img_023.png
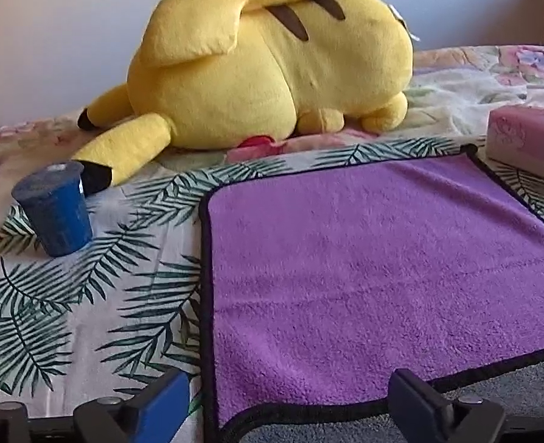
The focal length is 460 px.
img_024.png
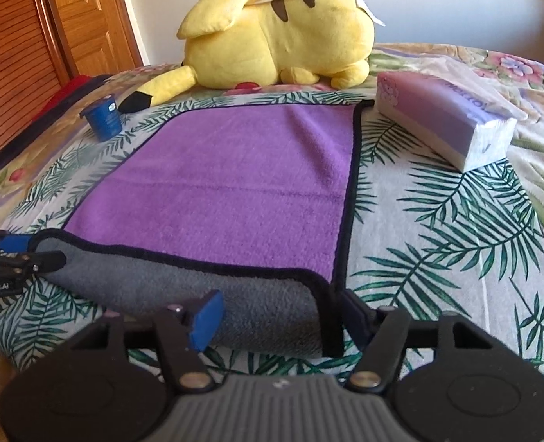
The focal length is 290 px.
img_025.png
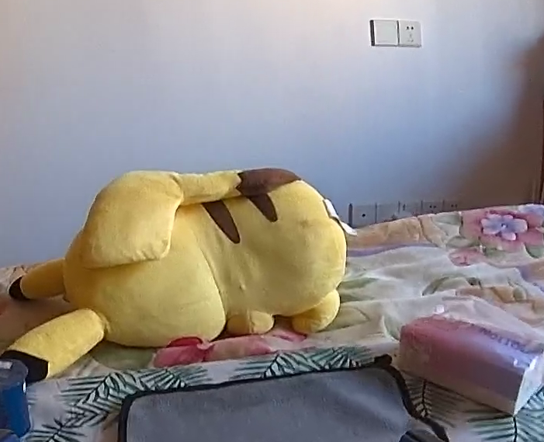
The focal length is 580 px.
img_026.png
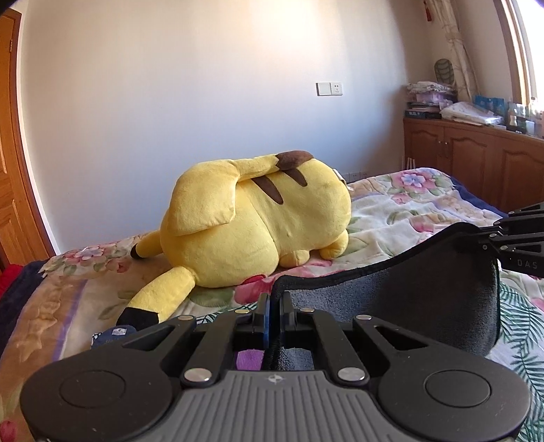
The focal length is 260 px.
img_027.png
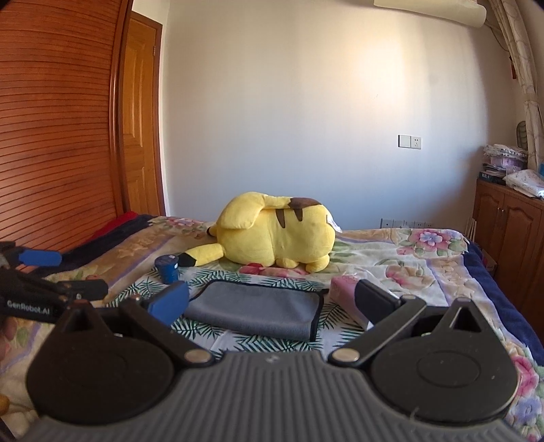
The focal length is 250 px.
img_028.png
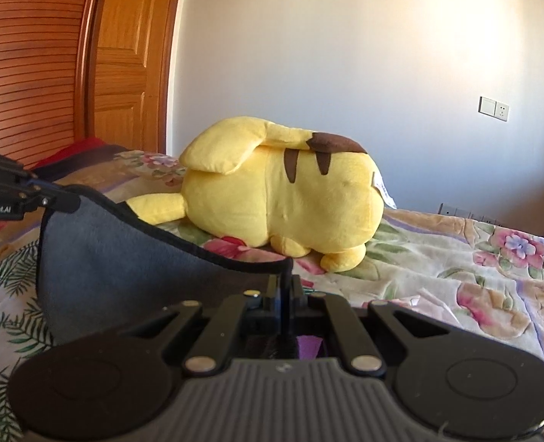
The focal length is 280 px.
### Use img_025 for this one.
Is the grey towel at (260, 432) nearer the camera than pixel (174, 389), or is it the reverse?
The grey towel at (260, 432)

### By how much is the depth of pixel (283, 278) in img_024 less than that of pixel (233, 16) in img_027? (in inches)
50.9 inches

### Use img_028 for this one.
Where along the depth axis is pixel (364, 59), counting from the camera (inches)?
46.6 inches

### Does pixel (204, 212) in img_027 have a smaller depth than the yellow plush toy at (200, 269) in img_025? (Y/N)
N

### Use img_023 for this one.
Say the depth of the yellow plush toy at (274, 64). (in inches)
21.6 inches

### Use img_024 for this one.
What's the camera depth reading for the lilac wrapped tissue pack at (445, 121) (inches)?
9.0 inches

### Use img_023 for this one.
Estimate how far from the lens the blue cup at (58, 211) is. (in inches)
13.8 inches

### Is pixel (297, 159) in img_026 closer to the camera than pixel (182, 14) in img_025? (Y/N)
Y

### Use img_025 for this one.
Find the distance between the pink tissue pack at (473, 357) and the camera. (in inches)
22.3 inches

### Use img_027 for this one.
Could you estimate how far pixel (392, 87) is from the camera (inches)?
54.7 inches

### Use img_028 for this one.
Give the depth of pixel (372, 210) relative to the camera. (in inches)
16.9 inches

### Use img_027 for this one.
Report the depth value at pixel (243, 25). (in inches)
57.7 inches

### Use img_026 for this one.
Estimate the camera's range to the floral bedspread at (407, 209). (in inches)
26.5 inches

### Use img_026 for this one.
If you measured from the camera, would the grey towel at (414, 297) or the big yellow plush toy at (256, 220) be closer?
The grey towel

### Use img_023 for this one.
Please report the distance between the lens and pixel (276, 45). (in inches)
21.7 inches

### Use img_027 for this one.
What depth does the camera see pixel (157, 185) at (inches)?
76.0 inches

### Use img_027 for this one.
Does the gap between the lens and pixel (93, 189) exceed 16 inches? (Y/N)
Y

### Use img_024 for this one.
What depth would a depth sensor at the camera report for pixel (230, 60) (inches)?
18.7 inches

